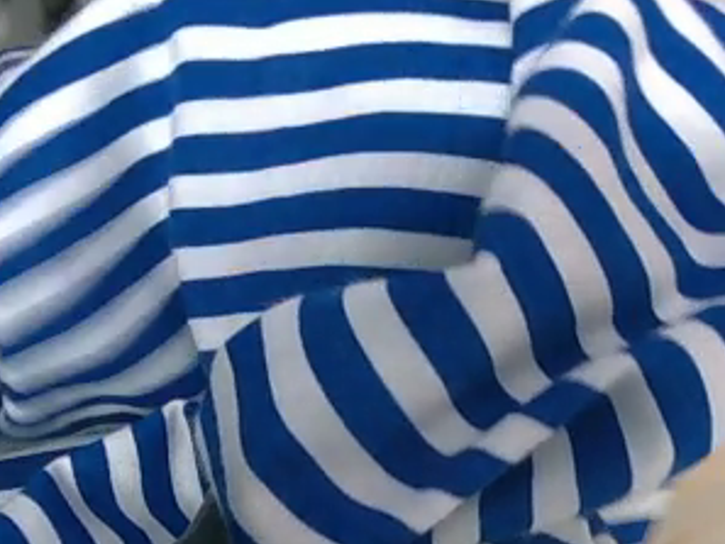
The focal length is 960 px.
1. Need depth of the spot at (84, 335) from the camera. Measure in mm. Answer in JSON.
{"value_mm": 134}
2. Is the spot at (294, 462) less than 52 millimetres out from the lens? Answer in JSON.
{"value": false}
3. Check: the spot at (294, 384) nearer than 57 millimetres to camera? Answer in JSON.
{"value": false}
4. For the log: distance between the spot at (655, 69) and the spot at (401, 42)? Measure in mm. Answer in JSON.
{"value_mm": 32}
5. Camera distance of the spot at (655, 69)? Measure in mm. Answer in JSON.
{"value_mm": 116}
